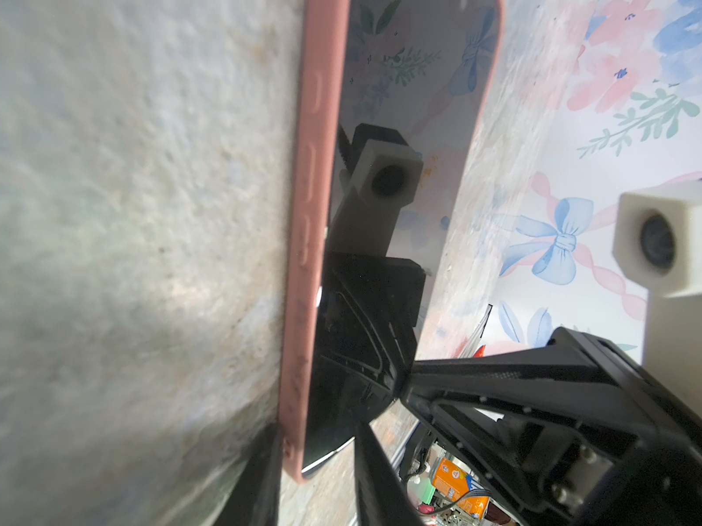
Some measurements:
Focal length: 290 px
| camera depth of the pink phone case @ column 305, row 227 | 68 mm |
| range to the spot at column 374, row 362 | 111 mm |
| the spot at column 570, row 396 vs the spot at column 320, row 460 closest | the spot at column 320, row 460 |
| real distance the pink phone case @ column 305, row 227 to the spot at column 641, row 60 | 641 mm |
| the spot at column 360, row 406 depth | 113 mm |
